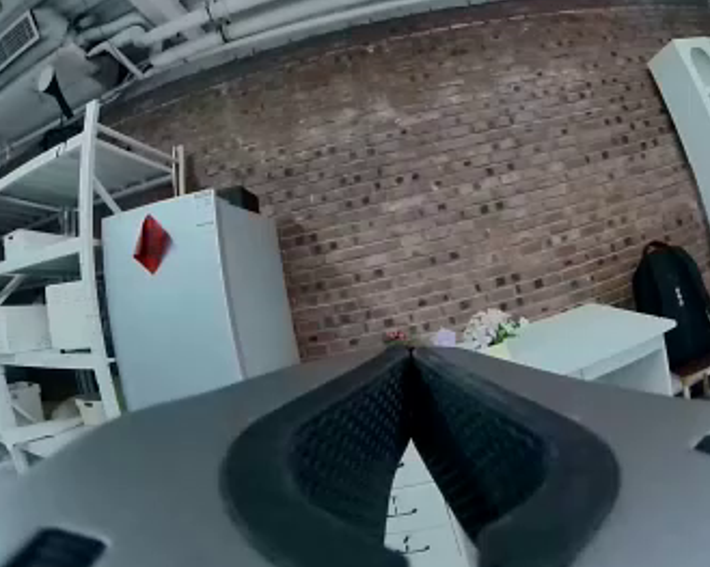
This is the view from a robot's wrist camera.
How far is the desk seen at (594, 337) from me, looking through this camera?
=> 3.3ft
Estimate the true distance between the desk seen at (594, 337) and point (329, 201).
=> 4.2ft
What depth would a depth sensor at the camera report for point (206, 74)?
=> 5.5ft
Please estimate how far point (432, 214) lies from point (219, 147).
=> 4.0ft
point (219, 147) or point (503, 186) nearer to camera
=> point (503, 186)
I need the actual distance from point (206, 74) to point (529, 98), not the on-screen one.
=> 6.3ft
